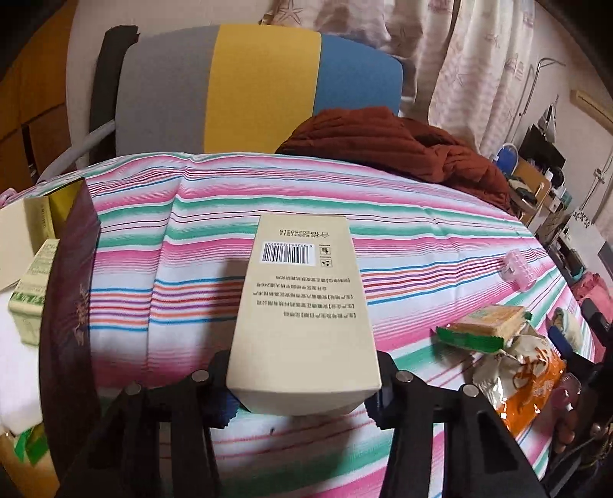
The camera depth at the surface at (368,418) is four inches.
The Euclidean distance from the surface at (368,418) to the surface at (458,159) measures twenty inches.
From the camera's viewpoint, the farther of the surface at (363,143) and the surface at (490,269) is the surface at (363,143).
Measured from the camera, the farther of the surface at (413,408) and the surface at (458,159) is the surface at (458,159).
Between the surface at (275,80) and the surface at (445,354), the greater distance from the camera belongs to the surface at (275,80).
Straight-line distance, the surface at (490,269) to the surface at (445,354): seven inches.
